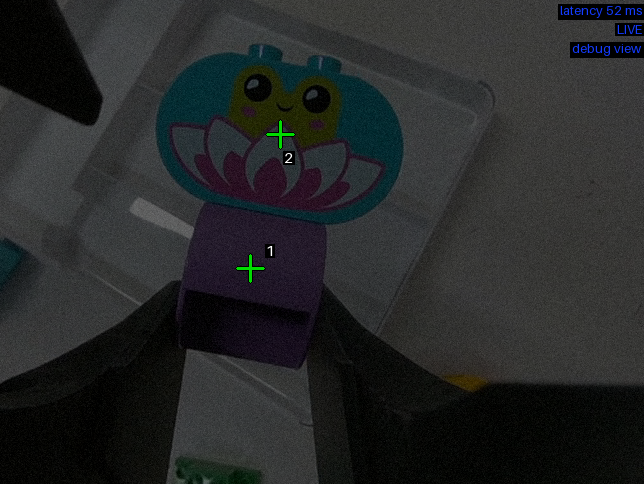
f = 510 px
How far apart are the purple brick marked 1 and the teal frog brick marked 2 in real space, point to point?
about 0.034 m
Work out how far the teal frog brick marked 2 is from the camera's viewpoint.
about 0.125 m
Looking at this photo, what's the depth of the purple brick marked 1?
about 0.116 m
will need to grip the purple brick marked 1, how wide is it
about 0.031 m
